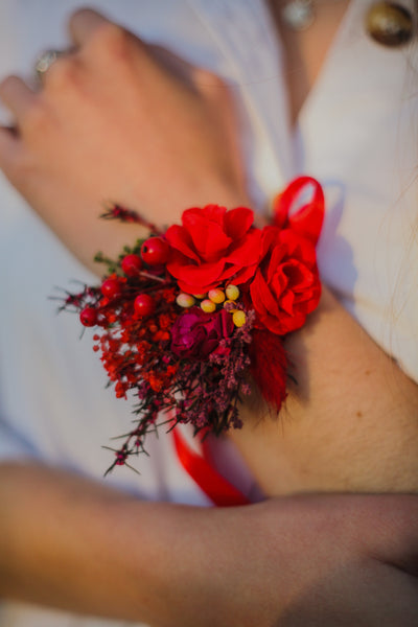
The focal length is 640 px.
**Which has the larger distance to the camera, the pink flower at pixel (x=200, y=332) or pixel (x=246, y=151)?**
pixel (x=246, y=151)

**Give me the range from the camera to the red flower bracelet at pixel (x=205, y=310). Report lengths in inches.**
Estimated at 9 in.

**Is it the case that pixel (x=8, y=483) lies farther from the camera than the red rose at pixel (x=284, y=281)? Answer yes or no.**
Yes

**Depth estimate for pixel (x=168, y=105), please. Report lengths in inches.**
12 in, roughly.

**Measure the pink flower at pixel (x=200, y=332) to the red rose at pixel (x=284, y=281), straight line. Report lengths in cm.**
Around 4 cm, point to point.

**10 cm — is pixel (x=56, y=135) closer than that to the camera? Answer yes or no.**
No

